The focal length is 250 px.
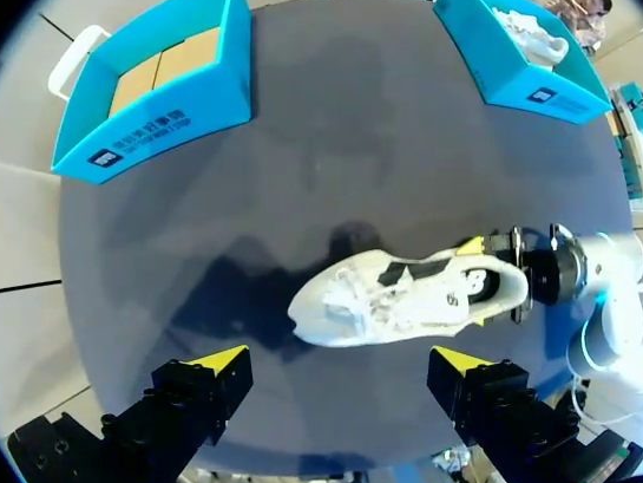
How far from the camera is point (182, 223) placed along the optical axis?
13.58 inches

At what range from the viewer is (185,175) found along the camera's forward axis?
0.35 meters

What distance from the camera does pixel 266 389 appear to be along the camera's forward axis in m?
0.33

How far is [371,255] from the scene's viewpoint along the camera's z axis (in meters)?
0.32

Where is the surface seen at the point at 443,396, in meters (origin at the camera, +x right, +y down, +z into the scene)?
(0.049, 0.064, 0.080)

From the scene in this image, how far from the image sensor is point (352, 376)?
32.8cm

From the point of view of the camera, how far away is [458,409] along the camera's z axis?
0.07 m

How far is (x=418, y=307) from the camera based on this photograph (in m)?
0.24

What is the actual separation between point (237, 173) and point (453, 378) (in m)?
0.35

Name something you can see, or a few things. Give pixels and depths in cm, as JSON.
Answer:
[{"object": "shoe", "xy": [401, 298], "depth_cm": 24.6}]

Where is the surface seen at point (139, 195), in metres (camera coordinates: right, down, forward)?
(-0.322, -0.085, 0.351)

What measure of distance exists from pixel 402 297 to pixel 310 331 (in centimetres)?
11.3

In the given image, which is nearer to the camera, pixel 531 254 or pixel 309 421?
pixel 531 254

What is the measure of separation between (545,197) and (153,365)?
2.612 ft

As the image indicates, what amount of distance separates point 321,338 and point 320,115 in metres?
0.31

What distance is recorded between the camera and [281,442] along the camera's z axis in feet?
1.07

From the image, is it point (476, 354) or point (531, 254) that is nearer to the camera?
point (531, 254)
